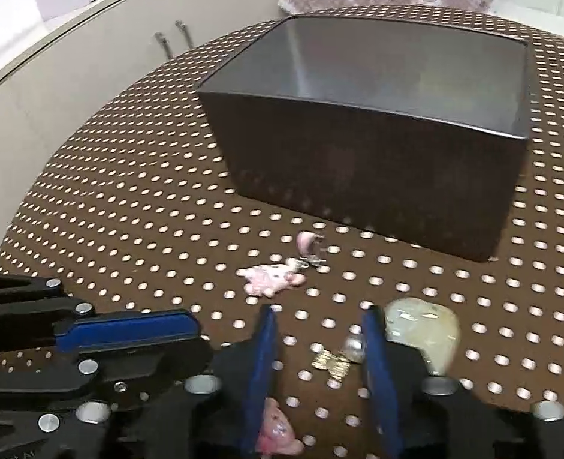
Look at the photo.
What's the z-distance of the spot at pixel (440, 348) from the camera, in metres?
Roughly 0.121 metres.
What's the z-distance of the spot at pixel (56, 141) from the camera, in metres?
Roughly 0.655 metres.
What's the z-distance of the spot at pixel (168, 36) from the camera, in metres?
Roughly 0.773 metres.
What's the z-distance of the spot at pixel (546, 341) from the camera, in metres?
Roughly 0.116 metres.
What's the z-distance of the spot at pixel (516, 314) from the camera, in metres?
Roughly 0.128 metres.
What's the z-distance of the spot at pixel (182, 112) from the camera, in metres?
Roughly 0.287 metres.
